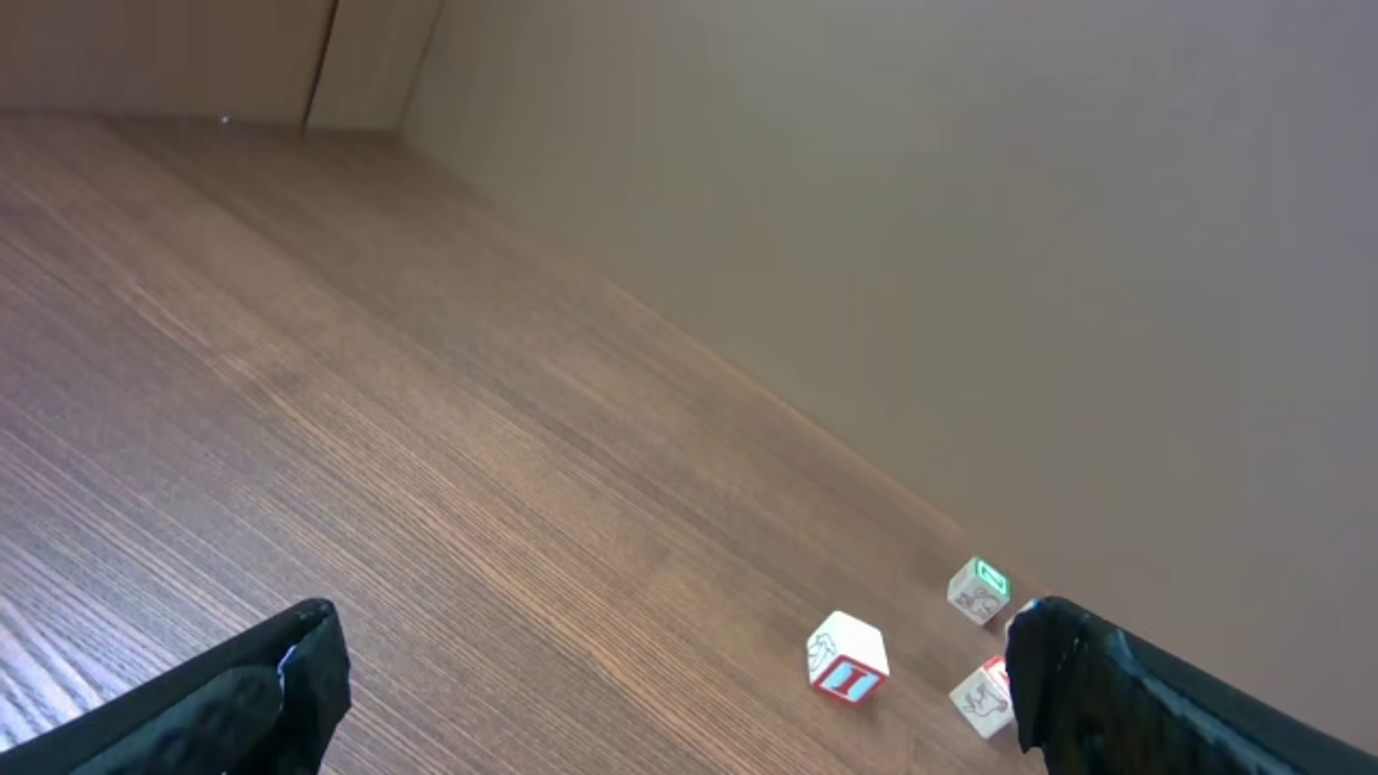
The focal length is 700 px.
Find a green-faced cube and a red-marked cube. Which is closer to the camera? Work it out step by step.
Green-faced cube: pixel (980, 584), depth ≈ 49.2 cm
Red-marked cube: pixel (847, 657), depth ≈ 35.1 cm
Comparison: 35.1 < 49.2
Closer to the camera: red-marked cube
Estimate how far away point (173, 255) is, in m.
0.383
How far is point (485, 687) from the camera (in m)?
0.268
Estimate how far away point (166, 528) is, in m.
0.257
